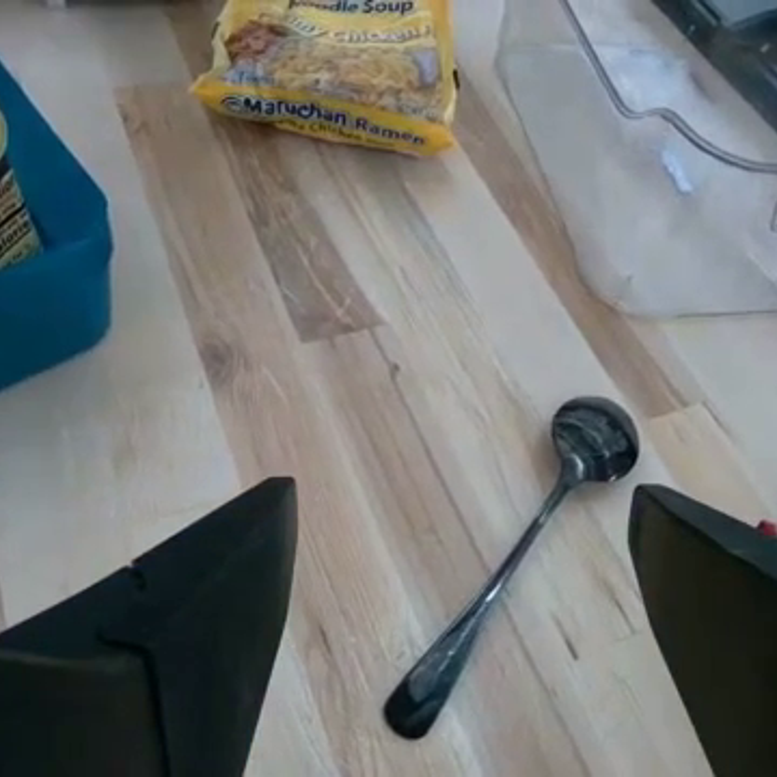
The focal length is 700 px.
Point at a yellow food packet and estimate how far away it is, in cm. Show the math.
Pixel: (331, 67)
Endpoints: (199, 77), (454, 77)
Span in the image = 454 - 199 = 255 px
Real span ≈ 13.3 cm
Depth = focal length × real span / span in the image = 700 × 13.3 / 255 = 36.5 cm
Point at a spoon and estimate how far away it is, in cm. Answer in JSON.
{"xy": [596, 441], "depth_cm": 30.0}
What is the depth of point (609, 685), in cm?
25.4
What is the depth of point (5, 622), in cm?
23.2
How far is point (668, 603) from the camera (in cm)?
9.3
